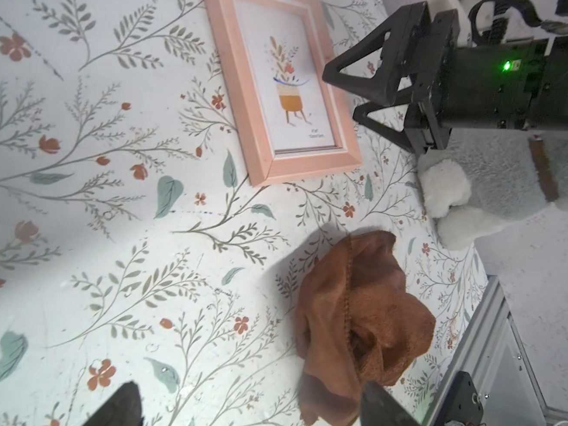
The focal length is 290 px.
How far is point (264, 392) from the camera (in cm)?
24.0
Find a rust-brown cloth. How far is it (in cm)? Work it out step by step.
Pixel: (365, 327)
Edge pixels: (302, 282), (398, 378)
Span in pixels = sqrt((398 - 302)^2 + (378 - 282)^2) = 136 px
Real span ≈ 12.1 cm
Depth = focal length * real span / span in pixels = 290 * 12.1 / 136 = 25.8 cm
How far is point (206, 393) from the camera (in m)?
0.212
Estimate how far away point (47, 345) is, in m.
0.166
